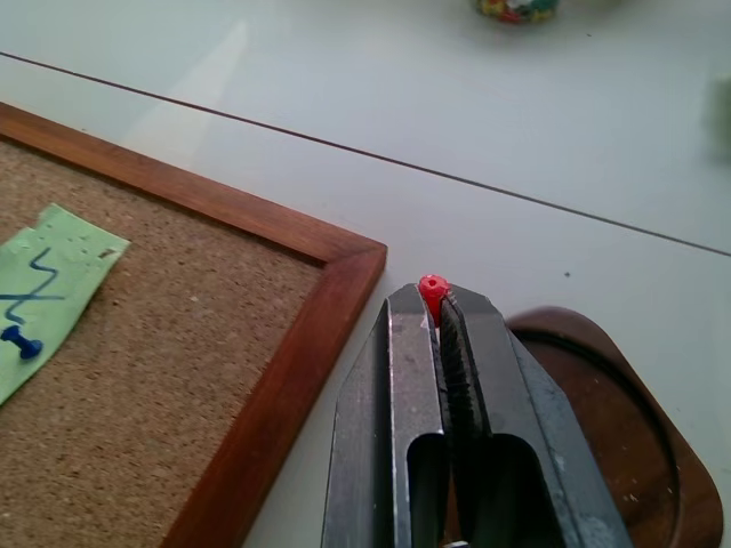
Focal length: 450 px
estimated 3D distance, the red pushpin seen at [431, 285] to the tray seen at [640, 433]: 106 mm
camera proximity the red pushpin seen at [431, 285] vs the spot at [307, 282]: the red pushpin seen at [431, 285]
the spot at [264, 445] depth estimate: 144 mm
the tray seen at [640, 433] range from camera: 148 mm
